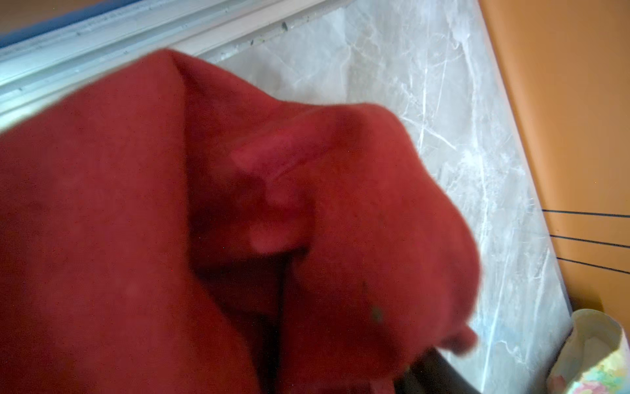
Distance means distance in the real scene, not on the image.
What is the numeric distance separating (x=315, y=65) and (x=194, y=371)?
0.517ft

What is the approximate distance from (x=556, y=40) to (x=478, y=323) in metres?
0.26

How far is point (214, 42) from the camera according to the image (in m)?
0.13

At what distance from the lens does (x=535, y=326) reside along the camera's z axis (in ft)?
0.82

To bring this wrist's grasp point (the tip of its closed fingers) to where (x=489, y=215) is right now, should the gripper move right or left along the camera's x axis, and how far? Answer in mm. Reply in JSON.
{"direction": "right", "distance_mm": 178}

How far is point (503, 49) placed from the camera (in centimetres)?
23.5

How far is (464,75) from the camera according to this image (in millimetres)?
200

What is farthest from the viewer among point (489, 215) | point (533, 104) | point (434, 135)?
point (533, 104)

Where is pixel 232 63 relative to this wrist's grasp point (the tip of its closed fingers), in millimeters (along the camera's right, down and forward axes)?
(-45, -123, 37)

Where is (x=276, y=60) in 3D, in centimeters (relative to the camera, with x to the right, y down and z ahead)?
(-2.1, -7.9, 13.9)

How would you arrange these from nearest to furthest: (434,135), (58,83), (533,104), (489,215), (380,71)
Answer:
(58,83)
(380,71)
(434,135)
(489,215)
(533,104)

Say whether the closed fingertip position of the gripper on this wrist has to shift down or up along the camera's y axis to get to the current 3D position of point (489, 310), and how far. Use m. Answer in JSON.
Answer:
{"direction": "down", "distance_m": 0.058}

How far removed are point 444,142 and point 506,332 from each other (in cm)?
20.2

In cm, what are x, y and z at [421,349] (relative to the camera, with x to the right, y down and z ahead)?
(2.7, 3.5, 5.3)

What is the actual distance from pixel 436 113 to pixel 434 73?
31 millimetres

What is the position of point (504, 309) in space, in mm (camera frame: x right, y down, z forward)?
(204, 113, 229)

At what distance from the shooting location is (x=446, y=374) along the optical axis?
0.196ft

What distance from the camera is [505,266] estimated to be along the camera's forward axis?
22.9 centimetres

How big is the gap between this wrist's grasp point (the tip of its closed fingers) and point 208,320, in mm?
44

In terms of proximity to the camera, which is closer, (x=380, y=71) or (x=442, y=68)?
(x=380, y=71)

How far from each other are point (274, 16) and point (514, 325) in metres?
0.35

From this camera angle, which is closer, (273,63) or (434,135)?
(273,63)

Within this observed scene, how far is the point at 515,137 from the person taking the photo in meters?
0.23

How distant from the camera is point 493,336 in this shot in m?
0.22

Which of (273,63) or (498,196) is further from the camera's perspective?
(498,196)

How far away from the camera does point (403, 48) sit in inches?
6.88
